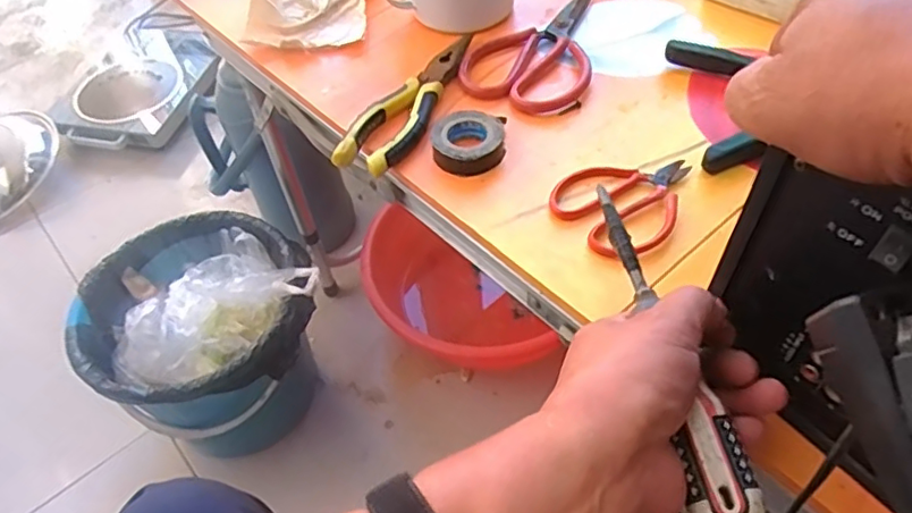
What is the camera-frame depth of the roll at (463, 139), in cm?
48.5
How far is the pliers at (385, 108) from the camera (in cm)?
51.9
